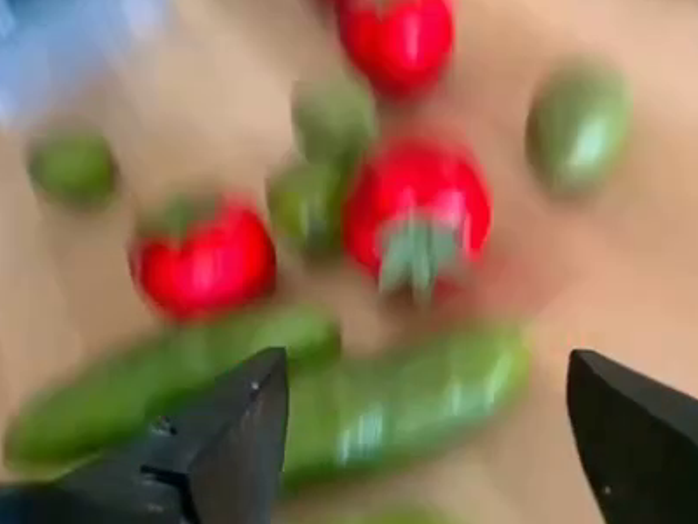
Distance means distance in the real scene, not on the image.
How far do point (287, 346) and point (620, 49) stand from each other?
0.811 ft

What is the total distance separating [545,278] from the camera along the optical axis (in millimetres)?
257

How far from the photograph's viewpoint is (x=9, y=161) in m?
0.446

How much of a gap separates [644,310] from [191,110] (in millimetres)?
318

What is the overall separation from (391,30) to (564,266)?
6.15 inches

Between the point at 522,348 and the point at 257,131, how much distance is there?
0.754ft

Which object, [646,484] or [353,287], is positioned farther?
[353,287]

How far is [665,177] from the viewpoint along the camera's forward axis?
26.4cm

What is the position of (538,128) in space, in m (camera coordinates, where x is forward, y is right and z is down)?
(0.268, 0.090, -0.063)

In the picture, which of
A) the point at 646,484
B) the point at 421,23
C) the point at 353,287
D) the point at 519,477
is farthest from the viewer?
the point at 421,23

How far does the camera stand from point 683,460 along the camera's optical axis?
0.072m

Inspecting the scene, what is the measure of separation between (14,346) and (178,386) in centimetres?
15.6

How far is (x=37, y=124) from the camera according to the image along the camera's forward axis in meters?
0.462

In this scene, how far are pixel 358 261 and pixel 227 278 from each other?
6.2 cm

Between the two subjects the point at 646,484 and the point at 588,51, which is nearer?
the point at 646,484

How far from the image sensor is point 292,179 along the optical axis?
286 mm

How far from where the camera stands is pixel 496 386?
216 millimetres

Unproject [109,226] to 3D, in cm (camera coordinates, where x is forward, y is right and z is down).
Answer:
(37.1, -15.1, -2.2)

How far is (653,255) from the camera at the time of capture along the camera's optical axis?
246 millimetres

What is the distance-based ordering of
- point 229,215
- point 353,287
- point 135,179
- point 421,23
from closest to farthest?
1. point 229,215
2. point 353,287
3. point 421,23
4. point 135,179

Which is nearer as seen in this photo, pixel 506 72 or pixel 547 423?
pixel 547 423

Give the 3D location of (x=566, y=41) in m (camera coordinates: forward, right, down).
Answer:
(0.331, 0.128, -0.129)

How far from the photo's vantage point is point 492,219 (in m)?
0.283
